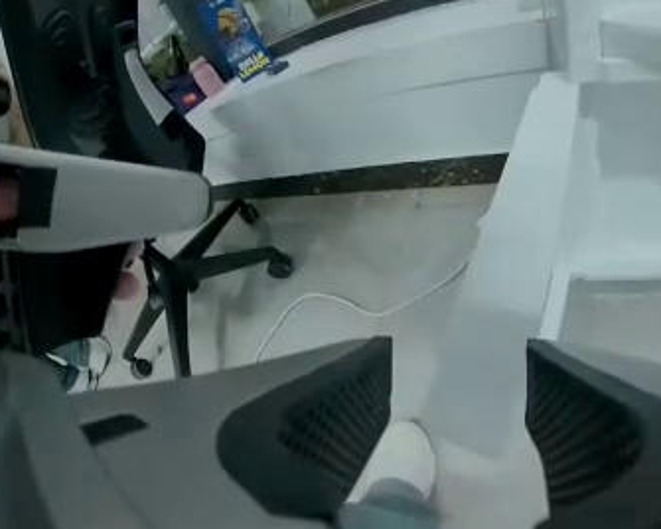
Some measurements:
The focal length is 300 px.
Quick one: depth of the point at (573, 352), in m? Approx. 0.078 m
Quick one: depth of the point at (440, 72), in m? Approx. 0.456 m
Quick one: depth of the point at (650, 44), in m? Approx. 0.086 m
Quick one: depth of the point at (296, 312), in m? Approx. 0.794 m
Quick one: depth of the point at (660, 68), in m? Approx. 0.096 m
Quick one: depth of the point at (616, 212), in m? Approx. 0.352 m
